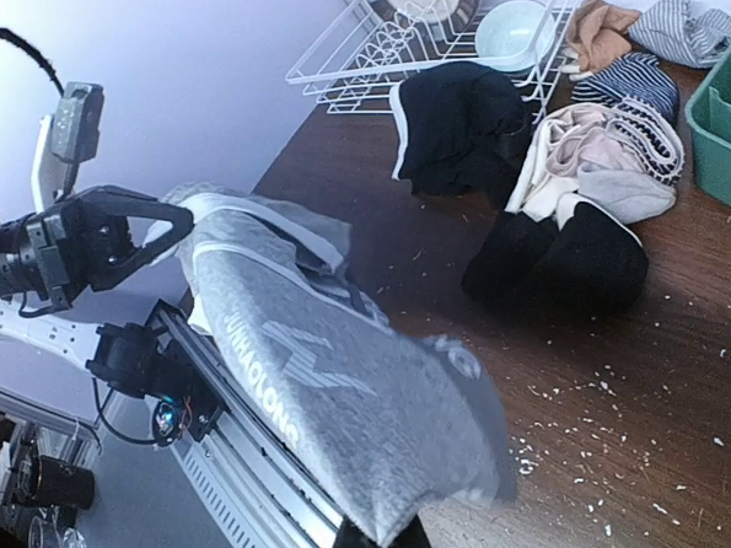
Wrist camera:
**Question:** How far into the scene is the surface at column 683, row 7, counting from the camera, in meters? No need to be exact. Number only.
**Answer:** 0.32

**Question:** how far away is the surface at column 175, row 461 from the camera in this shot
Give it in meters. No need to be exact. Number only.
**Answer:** 0.50

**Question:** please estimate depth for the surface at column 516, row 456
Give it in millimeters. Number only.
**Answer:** 293

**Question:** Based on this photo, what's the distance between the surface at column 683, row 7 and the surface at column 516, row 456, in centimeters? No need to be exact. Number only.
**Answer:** 53

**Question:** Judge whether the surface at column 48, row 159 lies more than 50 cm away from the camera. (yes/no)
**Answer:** No

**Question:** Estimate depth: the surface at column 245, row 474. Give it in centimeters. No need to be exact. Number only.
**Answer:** 43

